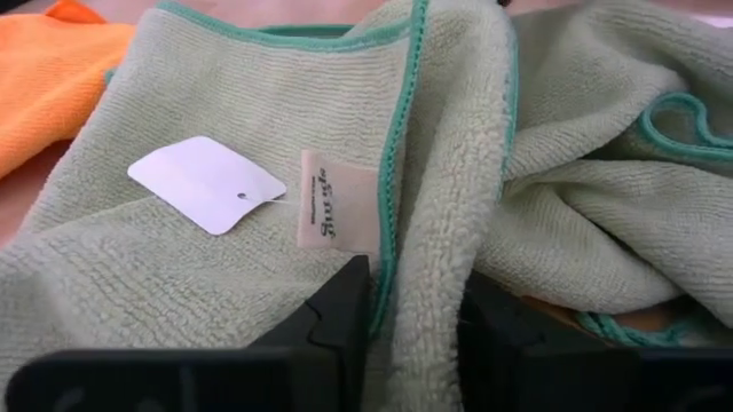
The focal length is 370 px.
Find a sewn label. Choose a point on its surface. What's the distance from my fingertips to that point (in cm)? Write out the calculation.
Where the fingertips would meet: at (403, 274), depth: about 11.0 cm
Sewn label: at (336, 214), depth: about 12.3 cm
Ahead = object depth - fingertip depth = 12.3 - 11.0 = 1.3 cm
Right of the fingertips: about -2.1 cm
Down from the fingertips: about -1.7 cm
Distance = sqrt(ahead^2 + right^2 + down^2) = sqrt(1.3^2 + (-2.1)^2 + (-1.7)^2) = 3.0 cm
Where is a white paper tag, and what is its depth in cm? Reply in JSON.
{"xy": [206, 182], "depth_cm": 13.5}
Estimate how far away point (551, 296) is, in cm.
12.1
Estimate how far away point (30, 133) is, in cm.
16.9
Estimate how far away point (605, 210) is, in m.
0.136
